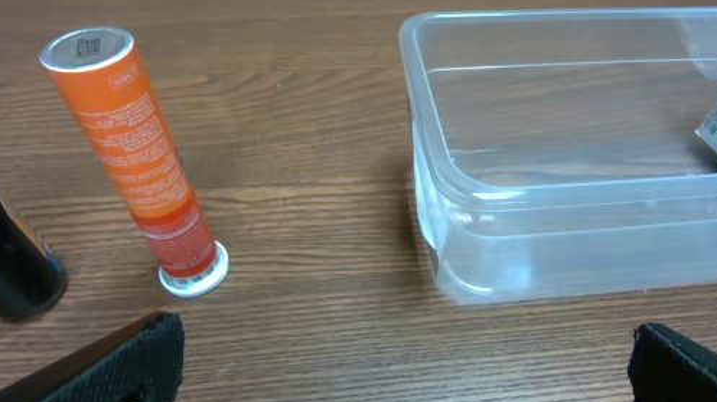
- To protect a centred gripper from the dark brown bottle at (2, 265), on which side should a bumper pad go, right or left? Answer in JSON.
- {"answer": "left"}
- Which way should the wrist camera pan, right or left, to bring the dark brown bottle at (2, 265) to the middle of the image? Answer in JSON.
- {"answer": "left"}
